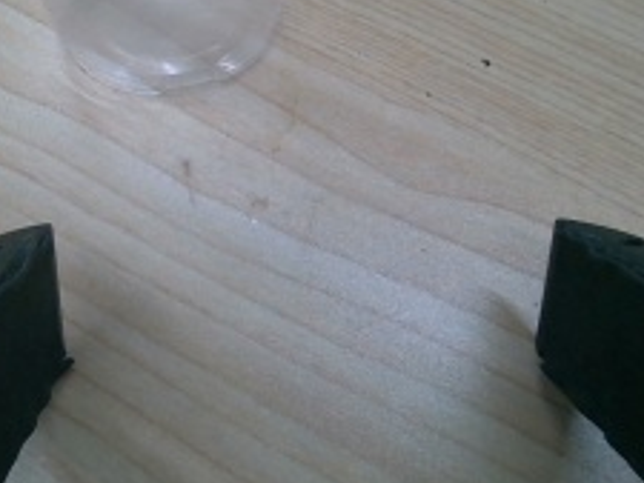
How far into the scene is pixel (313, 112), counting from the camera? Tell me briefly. Depth: 12.5 centimetres.
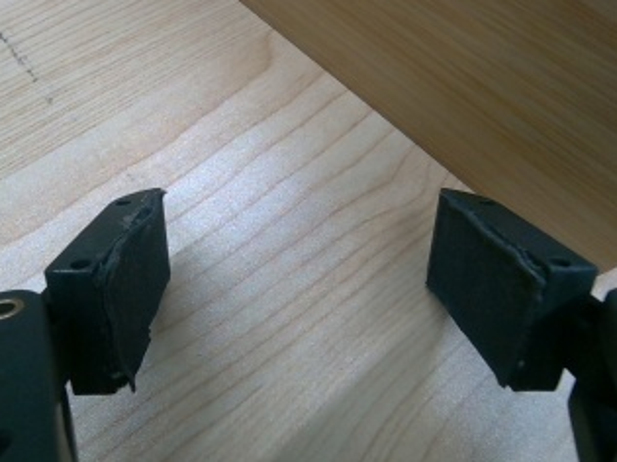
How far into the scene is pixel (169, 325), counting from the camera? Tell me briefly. Depth: 9.6 centimetres.
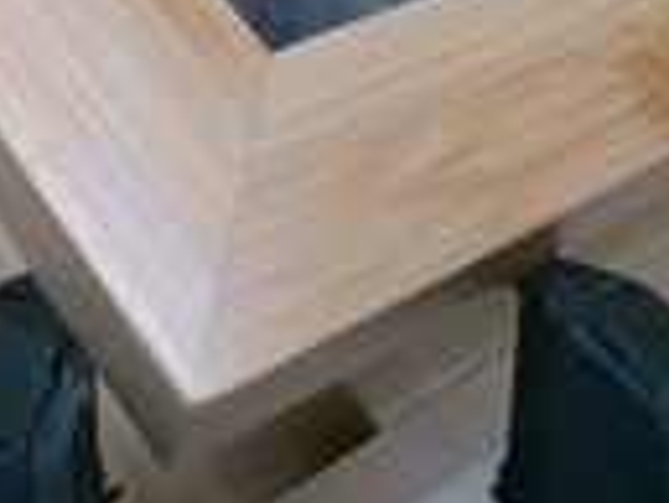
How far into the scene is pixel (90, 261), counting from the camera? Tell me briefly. Depth: 7.8 centimetres.
